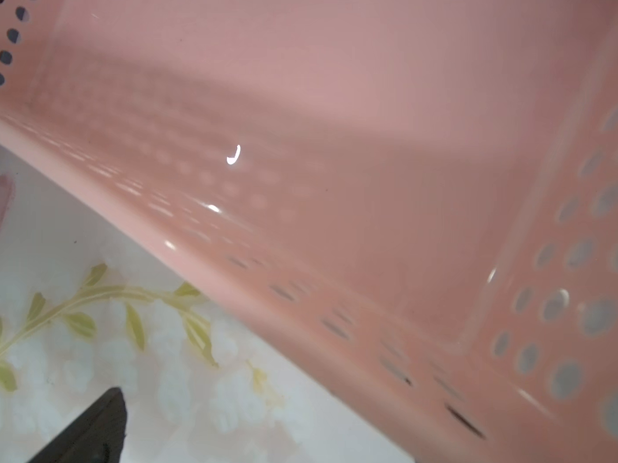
From the camera's viewpoint, is pixel column 137, row 260 closer in than pixel column 327, row 449? Answer: No
Work out which of pixel column 157, row 131 and pixel column 35, row 87 is closer to the camera. Answer: Pixel column 157, row 131
Which one's further back, pixel column 351, row 147 or pixel column 152, row 87? Answer: Pixel column 152, row 87
Length of the straight line joining pixel column 351, row 147 and pixel column 327, row 449 in millimetres? A rough figure will do. Answer: Approx. 131 millimeters
What is the depth value of pixel column 86, row 374 in millimetres? A rough figure will do. Answer: Approx. 166 millimeters
How far apart, point to point, are pixel column 86, row 374 and pixel column 157, row 131 in millimetres? A rough figure will do. Answer: Approx. 149 millimeters
Between pixel column 137, row 260 and pixel column 35, row 87, how far is it in millimetres? A rough figure will do. Answer: Approx. 163 millimeters
